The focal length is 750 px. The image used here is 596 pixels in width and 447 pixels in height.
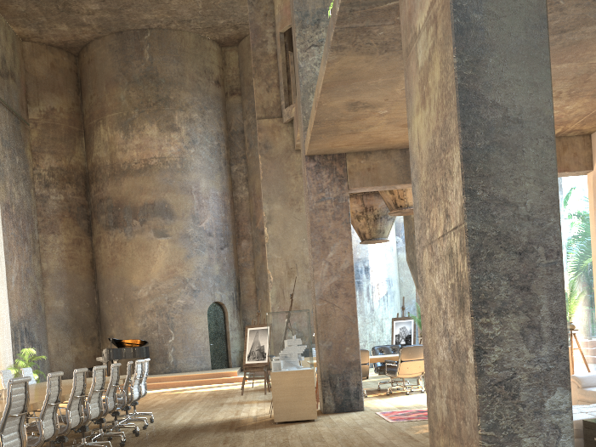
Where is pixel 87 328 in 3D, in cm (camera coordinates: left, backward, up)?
(723, -2530, -355)

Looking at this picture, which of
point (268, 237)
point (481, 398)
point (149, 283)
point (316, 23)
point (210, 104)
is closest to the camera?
point (481, 398)

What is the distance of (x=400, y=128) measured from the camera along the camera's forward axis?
10.5m

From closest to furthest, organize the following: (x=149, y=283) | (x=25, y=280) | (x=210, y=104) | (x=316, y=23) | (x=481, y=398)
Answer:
(x=481, y=398) < (x=316, y=23) < (x=25, y=280) < (x=149, y=283) < (x=210, y=104)

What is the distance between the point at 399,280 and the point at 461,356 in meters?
23.3

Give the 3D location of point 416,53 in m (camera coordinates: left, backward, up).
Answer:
(-0.66, -4.47, 0.93)

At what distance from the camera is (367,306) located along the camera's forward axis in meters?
24.9

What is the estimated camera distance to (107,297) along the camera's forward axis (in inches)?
989

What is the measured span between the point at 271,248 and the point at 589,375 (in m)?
10.6

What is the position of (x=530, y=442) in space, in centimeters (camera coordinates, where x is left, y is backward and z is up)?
(-109, -342, -101)

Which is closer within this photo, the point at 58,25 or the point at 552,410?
the point at 552,410

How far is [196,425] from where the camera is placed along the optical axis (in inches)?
416

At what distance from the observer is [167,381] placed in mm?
21813

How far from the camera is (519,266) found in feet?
11.6

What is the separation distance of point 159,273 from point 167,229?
1.47m

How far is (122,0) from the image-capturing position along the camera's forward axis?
930 inches

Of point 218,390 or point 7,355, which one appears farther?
point 7,355

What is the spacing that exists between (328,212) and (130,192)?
14.8m

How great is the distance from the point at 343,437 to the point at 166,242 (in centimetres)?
1722

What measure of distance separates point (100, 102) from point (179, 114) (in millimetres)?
2724

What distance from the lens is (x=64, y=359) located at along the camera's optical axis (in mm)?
24360

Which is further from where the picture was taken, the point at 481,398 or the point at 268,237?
the point at 268,237

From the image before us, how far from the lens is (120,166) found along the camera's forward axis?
2517 cm
